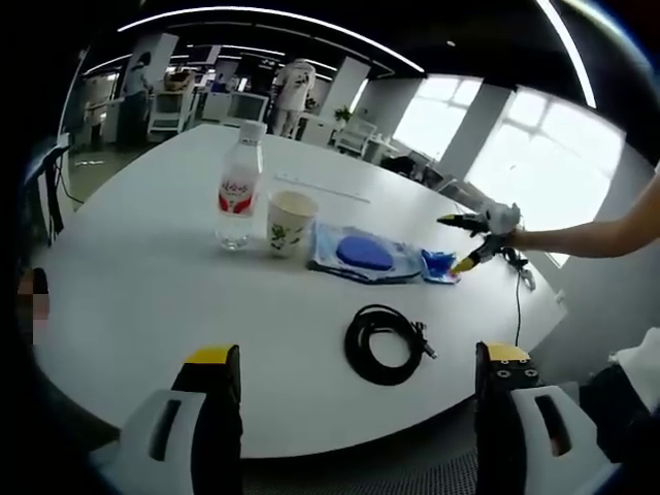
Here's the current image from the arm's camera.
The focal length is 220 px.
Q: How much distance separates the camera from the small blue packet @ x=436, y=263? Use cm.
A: 46.0 cm
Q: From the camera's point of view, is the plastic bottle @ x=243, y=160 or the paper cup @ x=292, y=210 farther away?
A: the paper cup
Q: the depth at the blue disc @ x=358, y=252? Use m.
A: 0.383 m
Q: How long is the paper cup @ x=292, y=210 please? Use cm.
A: 9.7 cm
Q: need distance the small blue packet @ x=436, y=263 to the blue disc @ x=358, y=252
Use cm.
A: 19.5 cm
